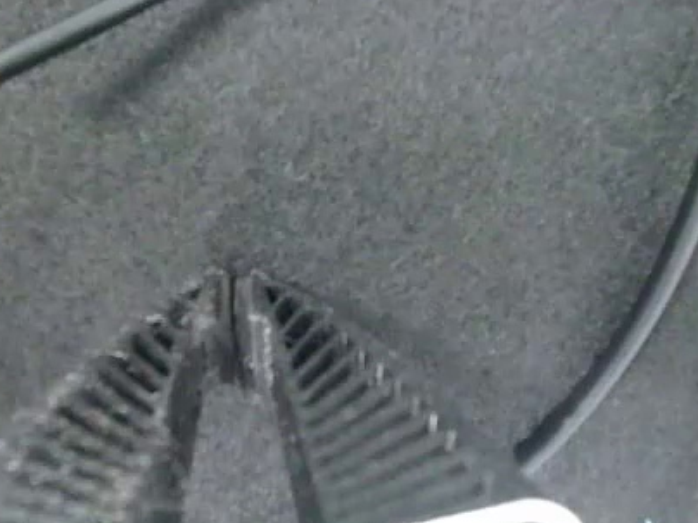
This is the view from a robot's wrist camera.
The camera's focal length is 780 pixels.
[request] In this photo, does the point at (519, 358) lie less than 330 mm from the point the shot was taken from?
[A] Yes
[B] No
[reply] A
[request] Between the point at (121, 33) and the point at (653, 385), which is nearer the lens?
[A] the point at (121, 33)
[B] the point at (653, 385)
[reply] A
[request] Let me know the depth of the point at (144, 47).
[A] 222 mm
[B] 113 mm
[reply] B
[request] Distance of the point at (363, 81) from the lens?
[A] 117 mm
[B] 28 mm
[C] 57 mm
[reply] A
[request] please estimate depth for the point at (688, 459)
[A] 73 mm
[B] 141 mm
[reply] B
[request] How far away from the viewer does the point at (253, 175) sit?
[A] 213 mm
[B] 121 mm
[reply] B
